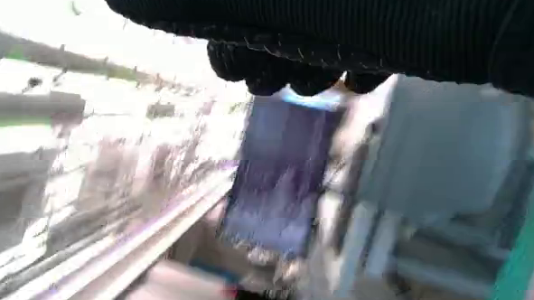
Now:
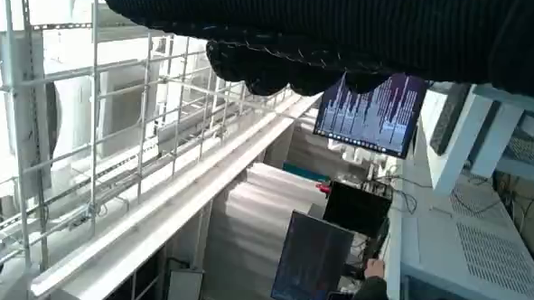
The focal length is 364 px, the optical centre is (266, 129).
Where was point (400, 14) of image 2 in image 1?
on the gripper
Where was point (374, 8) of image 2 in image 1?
on the gripper
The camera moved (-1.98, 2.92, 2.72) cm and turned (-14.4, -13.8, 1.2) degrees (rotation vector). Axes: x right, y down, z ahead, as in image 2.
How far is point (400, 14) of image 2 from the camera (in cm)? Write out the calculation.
Same point in image 1: it moves with the camera, so can't triangulate
Depth by eye: about 6.0 cm
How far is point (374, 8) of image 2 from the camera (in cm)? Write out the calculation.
Same point in image 1: it moves with the camera, so can't triangulate
Depth by eye: about 6.1 cm
